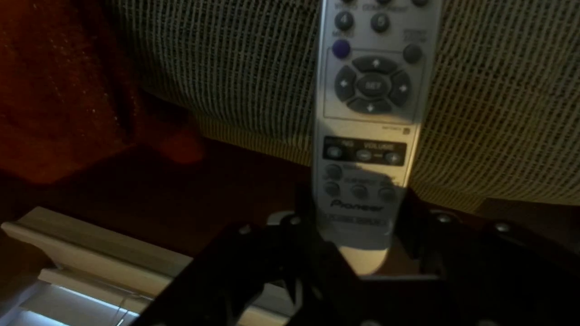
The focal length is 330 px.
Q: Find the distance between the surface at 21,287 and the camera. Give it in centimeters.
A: roughly 45.2 centimeters
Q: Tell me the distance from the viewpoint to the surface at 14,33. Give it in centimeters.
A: roughly 21.9 centimeters
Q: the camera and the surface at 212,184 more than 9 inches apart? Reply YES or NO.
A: YES
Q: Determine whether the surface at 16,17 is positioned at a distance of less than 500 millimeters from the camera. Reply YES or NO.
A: YES
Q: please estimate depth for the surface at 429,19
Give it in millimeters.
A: roughly 113 millimeters
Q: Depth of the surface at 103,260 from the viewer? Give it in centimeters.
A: roughly 46.9 centimeters
